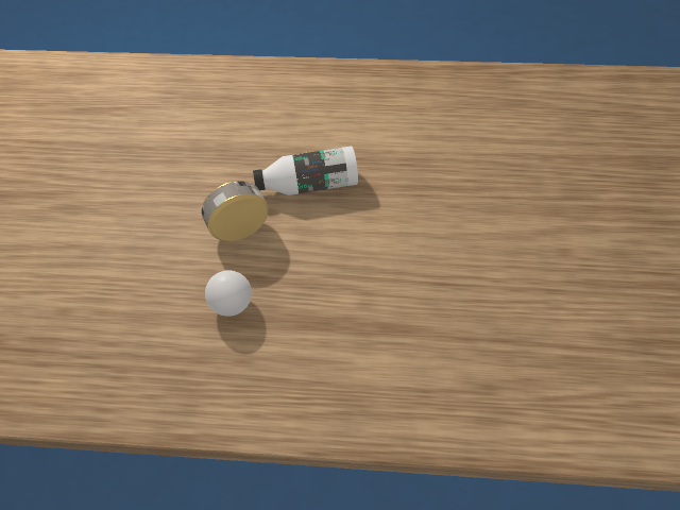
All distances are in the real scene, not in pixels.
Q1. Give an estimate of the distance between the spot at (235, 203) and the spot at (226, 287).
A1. around 11.5 centimetres

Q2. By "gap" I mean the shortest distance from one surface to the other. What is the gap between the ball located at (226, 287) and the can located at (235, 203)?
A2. around 6.3 centimetres

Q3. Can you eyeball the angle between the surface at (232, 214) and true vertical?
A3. around 0 deg

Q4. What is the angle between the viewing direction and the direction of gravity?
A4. around 36 deg

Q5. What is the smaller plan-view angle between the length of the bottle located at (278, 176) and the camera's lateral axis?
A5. around 11 deg

